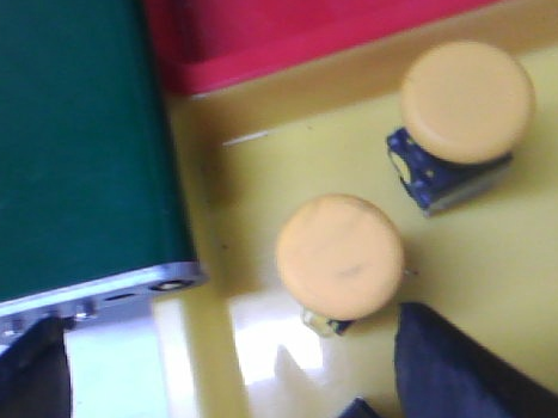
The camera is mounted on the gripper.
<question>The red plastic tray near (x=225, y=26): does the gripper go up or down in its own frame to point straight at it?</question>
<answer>To aim directly at the red plastic tray near (x=225, y=26), the end effector must shift, in its own frame, up.</answer>
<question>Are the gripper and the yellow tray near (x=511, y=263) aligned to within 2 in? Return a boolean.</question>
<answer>false</answer>
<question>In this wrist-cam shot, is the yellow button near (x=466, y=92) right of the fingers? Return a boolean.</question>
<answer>true</answer>
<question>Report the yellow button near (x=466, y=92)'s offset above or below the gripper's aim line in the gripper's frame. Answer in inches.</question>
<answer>The TCP, moving up or down in gripper coordinates to center on the yellow button near (x=466, y=92), needs to go 1.4 in up.</answer>
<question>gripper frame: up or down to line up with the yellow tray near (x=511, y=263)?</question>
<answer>To aim directly at the yellow tray near (x=511, y=263), the end effector must shift, in its own frame, down.</answer>
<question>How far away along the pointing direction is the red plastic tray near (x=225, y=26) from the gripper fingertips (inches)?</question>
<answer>The approach-axis offset between the TCP and the red plastic tray near (x=225, y=26) is 8.1 in.</answer>
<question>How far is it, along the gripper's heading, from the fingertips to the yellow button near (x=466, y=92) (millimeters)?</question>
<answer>Measured along the approach axis, the fingertips are short of the yellow button near (x=466, y=92) by 84 mm.</answer>
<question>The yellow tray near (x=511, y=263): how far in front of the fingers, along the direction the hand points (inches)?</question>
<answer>In the pointing direction, the distance still to close between the jaws and the yellow tray near (x=511, y=263) is 4.6 in.</answer>
